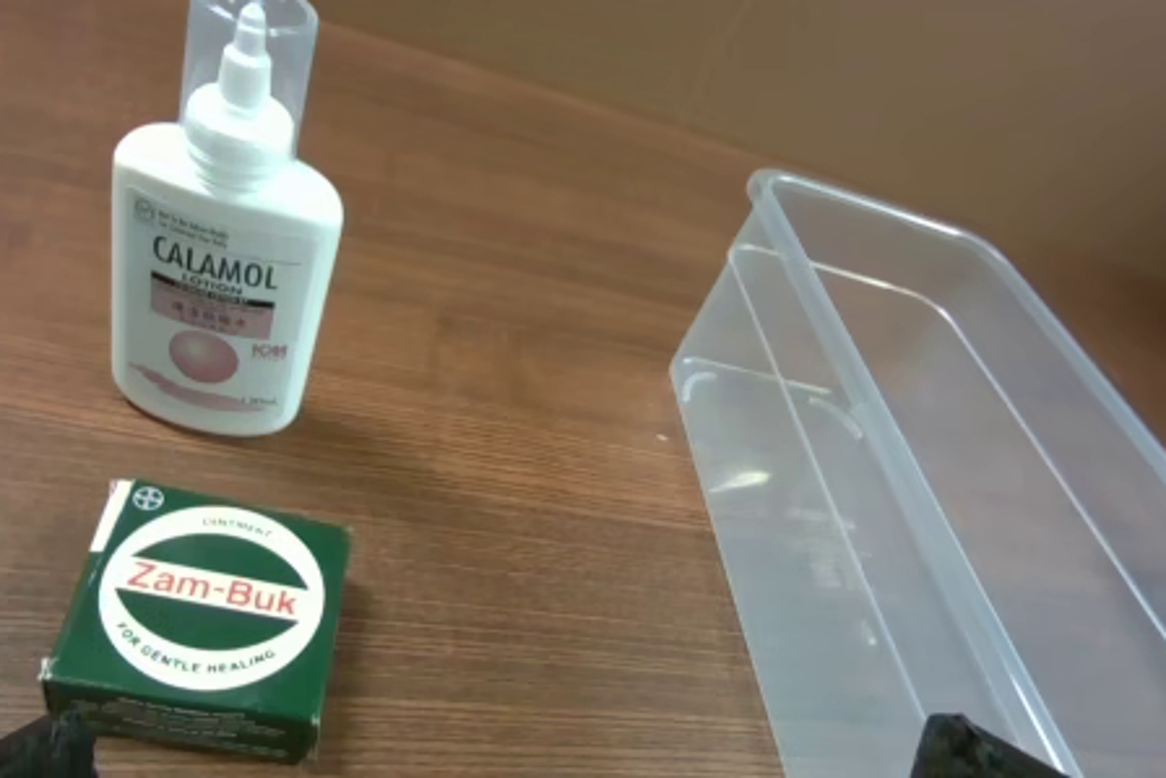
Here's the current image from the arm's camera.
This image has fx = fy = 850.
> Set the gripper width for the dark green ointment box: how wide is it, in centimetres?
I'd say 6.4 centimeters.
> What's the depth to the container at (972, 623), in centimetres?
I'd say 19.9 centimeters.
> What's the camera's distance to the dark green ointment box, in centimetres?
Estimated at 20.4 centimeters.
